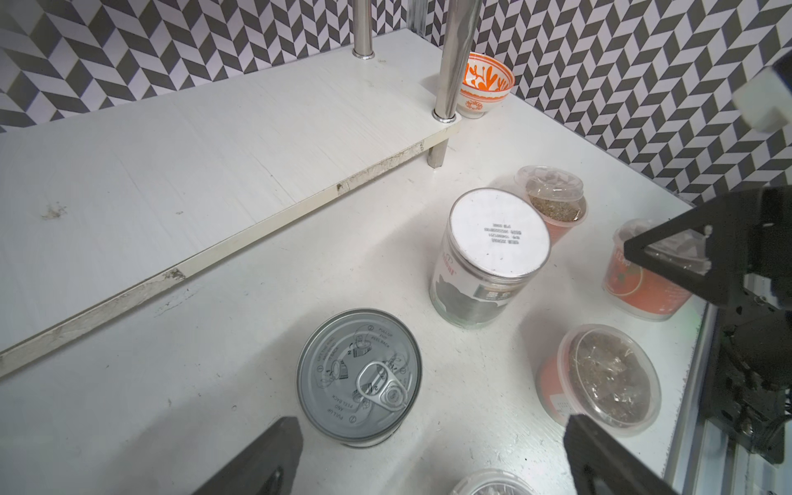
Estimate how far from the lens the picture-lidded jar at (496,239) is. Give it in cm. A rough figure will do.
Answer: Around 21 cm.
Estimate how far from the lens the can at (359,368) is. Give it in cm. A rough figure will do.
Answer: Around 17 cm.
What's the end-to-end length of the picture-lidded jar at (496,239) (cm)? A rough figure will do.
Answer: Around 12 cm.
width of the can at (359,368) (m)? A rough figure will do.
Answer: Around 0.07 m.
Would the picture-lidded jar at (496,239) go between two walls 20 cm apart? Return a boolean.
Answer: True
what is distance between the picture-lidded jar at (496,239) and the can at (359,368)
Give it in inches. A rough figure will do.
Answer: Around 5 in.
